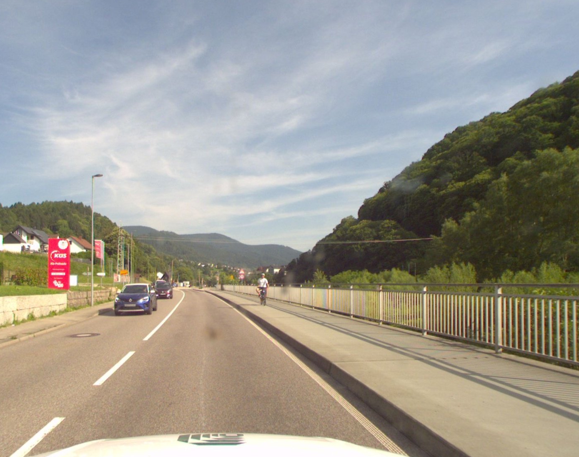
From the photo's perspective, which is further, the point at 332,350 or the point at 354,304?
the point at 354,304

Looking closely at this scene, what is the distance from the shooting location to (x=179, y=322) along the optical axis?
1469cm

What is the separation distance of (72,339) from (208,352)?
4.73 meters

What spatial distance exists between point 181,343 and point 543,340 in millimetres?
7015

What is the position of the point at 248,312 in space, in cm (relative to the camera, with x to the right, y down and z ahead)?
(-196, 383, 1853)

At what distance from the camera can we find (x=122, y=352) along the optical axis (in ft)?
26.6

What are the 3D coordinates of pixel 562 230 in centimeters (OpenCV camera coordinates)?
(4575, 101, 8215)

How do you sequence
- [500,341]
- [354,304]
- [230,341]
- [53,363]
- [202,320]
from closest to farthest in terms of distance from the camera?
1. [53,363]
2. [500,341]
3. [230,341]
4. [354,304]
5. [202,320]

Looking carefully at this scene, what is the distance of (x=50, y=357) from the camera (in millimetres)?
7500

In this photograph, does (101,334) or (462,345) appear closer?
(462,345)

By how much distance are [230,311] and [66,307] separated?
8.53 metres

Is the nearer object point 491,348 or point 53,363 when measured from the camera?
point 53,363

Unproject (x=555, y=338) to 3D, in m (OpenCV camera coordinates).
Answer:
(3.86, 1.66, 6.86)

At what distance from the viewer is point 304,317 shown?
48.0 feet

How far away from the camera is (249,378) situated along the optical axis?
6.09m

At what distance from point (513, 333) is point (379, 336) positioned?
2473mm

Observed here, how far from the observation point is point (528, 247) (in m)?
88.5

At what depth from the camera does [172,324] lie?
14.1 m

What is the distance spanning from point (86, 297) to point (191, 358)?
728 inches

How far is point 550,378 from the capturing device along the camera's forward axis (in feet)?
19.1

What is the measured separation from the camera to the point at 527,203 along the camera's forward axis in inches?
3560

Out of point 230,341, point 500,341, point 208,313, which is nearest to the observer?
point 500,341

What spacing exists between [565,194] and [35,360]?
91.4m
